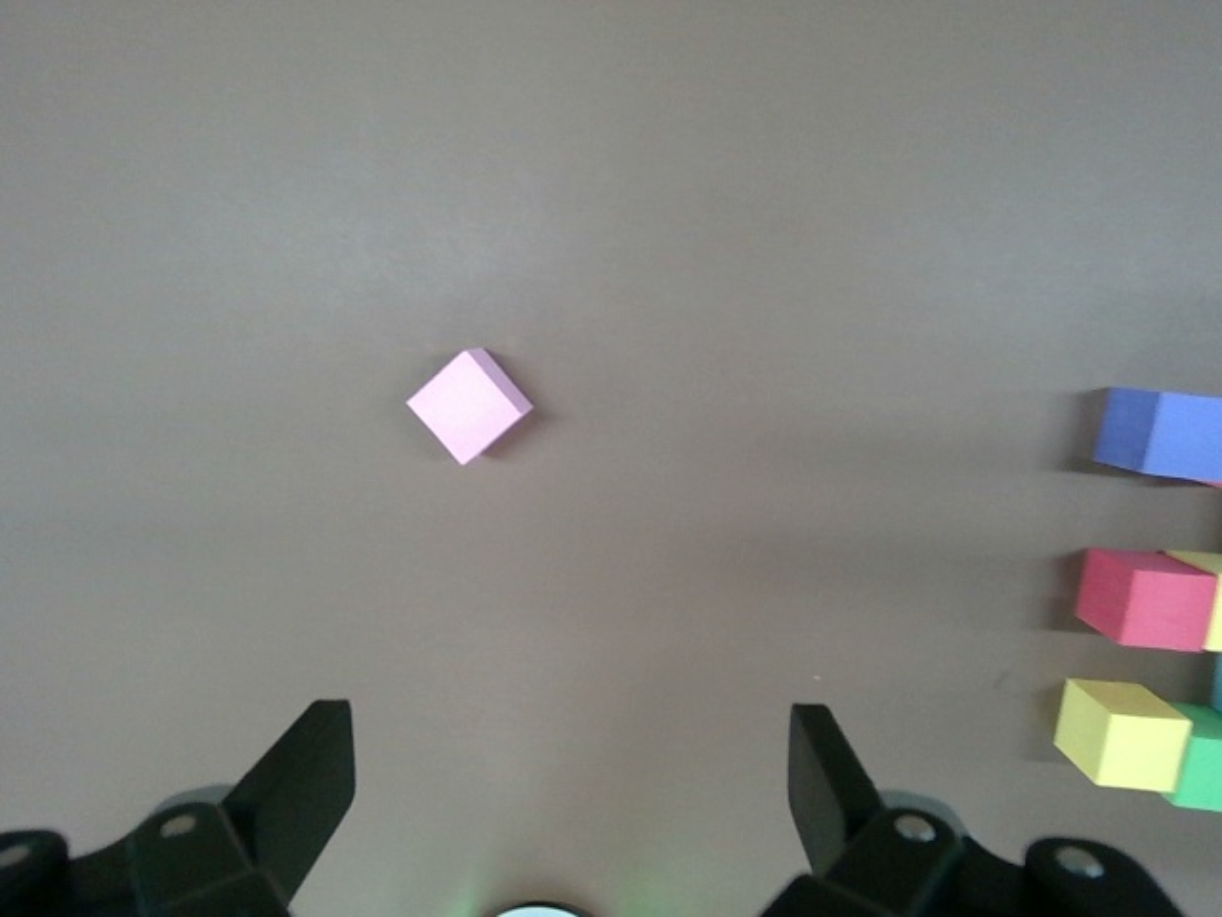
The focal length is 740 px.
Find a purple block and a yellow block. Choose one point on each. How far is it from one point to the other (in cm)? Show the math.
Purple block: at (468, 402), depth ~ 54.2 cm
Yellow block: at (1127, 736), depth ~ 56.7 cm
Offset across the image ~ 56.5 cm
Depth offset = 56.7 - 54.2 = 2.5 cm
Distance = sqrt(offset across the image**2 + depth offset**2) = sqrt(56.5**2 + 2.5**2) = 56.6 cm
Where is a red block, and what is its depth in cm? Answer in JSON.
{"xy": [1148, 600], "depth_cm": 54.7}
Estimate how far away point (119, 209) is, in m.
0.584
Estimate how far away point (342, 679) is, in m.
0.652
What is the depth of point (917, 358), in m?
0.580
